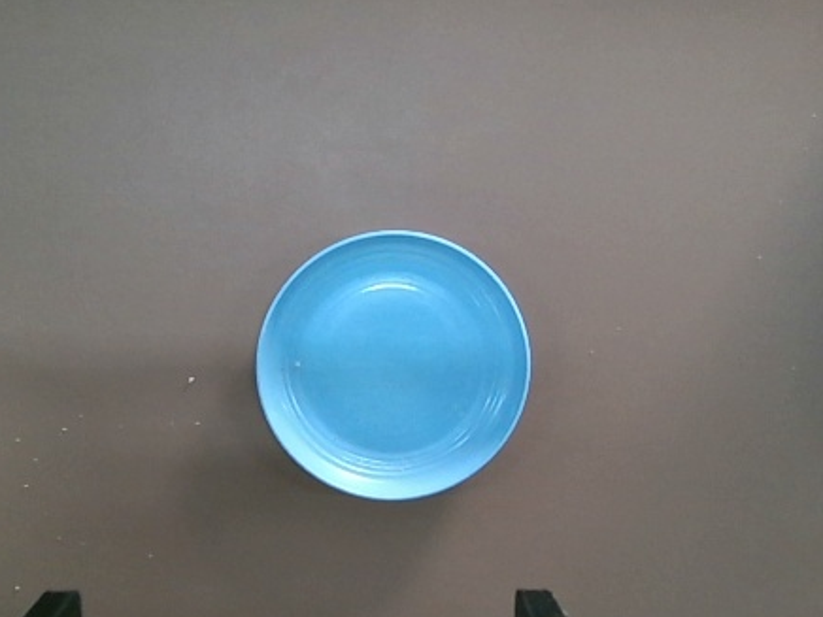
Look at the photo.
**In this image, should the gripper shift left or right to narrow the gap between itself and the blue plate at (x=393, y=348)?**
right

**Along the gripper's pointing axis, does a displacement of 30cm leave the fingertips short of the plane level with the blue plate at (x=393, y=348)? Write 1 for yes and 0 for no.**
1

